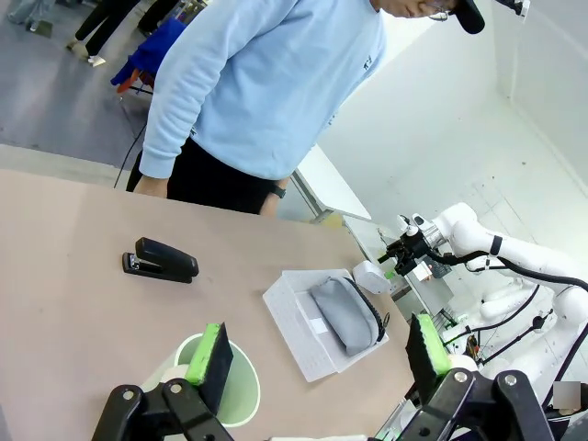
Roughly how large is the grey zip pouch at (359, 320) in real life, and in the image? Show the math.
Actual span ≈ 17.8 cm
Endpoints: (332, 277), (374, 344)
Span in the image = √((374 - 332)² + (344 - 277)²) = 79 px
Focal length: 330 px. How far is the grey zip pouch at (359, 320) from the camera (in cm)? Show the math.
Distance from the camera = focal length · actual span / span in the image = 330 · 17.8 / 79 = 74.4 cm
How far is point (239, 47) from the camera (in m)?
0.530
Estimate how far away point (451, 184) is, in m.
3.120
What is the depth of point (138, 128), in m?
2.116
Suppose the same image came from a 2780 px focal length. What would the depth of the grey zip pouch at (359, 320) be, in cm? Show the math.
Distance from the camera = focal length · actual span / span in the image = 2780 · 17.8 / 79 = 626.4 cm
